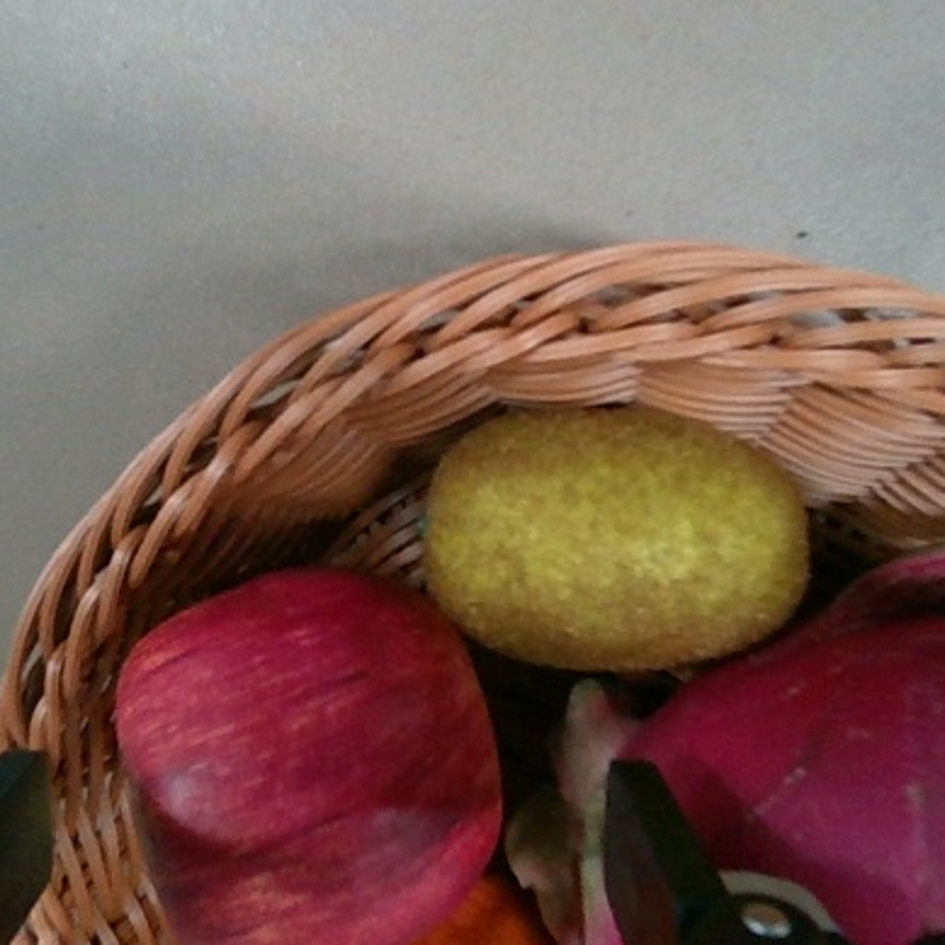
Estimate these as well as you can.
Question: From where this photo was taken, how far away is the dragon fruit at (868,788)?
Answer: 5.0in

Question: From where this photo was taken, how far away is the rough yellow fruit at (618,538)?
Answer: 5.9in

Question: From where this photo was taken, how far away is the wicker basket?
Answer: 6.1in

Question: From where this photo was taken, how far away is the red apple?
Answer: 5.7in

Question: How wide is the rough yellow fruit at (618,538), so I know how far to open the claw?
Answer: 1.8in

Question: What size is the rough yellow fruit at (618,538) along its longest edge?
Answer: 2.5in

